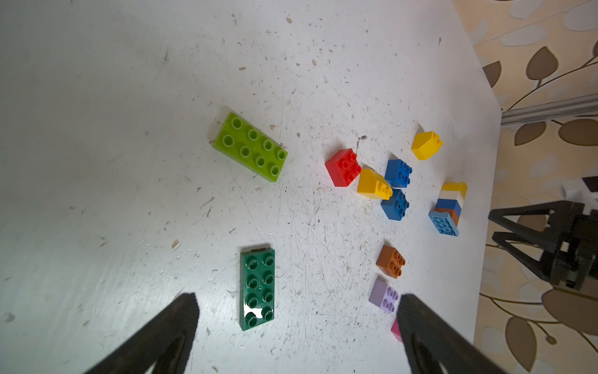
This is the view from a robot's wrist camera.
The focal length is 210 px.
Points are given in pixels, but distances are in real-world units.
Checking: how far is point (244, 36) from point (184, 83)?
70 millimeters
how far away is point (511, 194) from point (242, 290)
838 millimeters
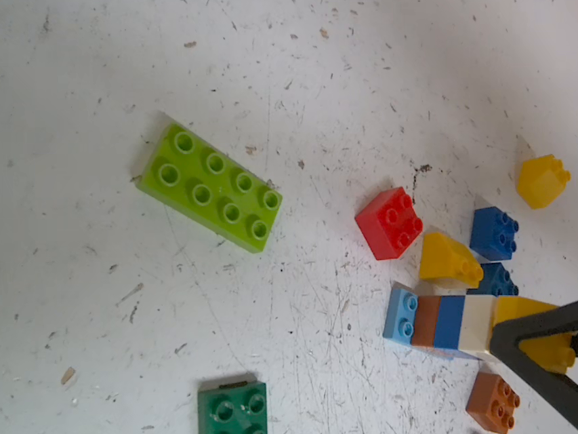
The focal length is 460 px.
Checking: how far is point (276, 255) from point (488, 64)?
267 millimeters
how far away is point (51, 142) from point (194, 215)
60 millimeters
